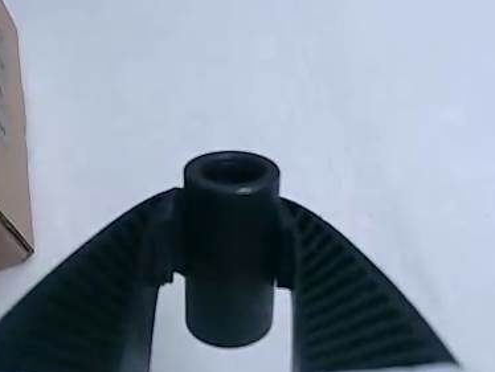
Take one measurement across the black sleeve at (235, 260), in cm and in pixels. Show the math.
Real size ≈ 4.3 cm
Opposite edges: (231, 347), (240, 152)
Apparent size = √((240 − 231)² + (347 − 152)²) = 195 px
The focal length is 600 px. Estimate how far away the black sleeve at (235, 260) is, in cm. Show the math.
Depth = focal length × real size ÷ apparent size = 600 × 4.3 ÷ 195 = 13.2 cm
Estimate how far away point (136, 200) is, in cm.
23.4
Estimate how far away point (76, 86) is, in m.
0.281
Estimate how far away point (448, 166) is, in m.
0.218
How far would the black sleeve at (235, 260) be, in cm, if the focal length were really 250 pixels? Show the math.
Depth = focal length × real size ÷ apparent size = 250 × 4.3 ÷ 195 = 5.5 cm
